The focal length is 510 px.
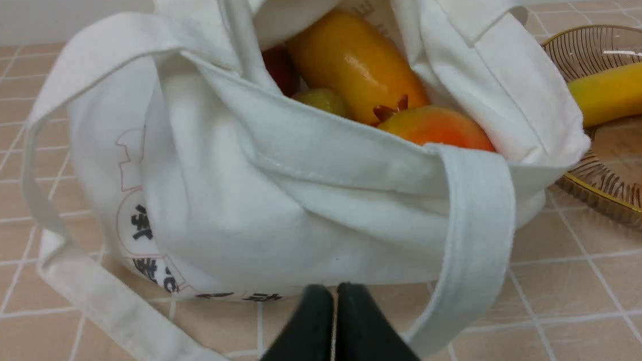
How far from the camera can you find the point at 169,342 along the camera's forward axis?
0.252 metres

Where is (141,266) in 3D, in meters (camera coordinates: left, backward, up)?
(0.089, -0.256, -0.043)

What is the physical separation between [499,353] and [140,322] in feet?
0.584

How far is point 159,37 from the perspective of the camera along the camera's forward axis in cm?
17.5

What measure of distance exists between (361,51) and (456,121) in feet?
0.270

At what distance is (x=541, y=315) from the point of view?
266 mm

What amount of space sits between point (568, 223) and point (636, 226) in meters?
0.036

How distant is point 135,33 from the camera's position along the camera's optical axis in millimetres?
175

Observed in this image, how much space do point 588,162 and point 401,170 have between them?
232 mm

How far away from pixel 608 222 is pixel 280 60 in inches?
9.00

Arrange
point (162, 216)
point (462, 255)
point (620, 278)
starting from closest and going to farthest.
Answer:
point (462, 255)
point (162, 216)
point (620, 278)

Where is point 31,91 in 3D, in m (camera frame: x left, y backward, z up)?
(0.243, -0.437, 0.074)

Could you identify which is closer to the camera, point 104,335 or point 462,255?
point 462,255

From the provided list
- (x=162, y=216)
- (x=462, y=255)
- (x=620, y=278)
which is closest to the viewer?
(x=462, y=255)

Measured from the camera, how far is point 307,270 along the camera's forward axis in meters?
0.209

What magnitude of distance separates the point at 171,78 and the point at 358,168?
0.242 feet

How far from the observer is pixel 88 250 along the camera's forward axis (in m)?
0.304

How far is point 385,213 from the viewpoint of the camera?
18.9cm

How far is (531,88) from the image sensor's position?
0.798 ft

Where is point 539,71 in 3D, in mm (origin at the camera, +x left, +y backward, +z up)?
(-102, -243, 51)

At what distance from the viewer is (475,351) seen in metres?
0.250

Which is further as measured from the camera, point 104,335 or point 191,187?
point 104,335
